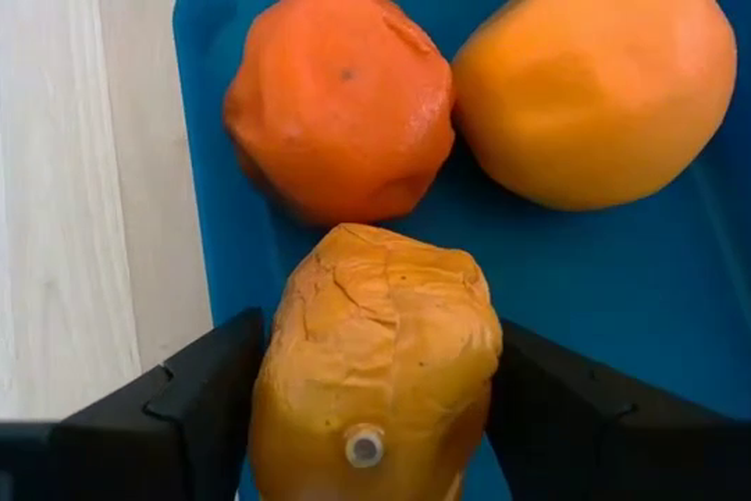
On the wrist cam picture, the crumpled orange fruit at x=340, y=103 is away from where the fingers aim, vertically, by 5.0 centimetres up.
To point right at the smooth orange fruit at x=597, y=91, I need to shift 5.8 centimetres to the right and 5.3 centimetres up.
With respect to the gripper tips, the lateral displacement of the crumpled orange fruit at x=340, y=103 is 0.6 centimetres to the left.
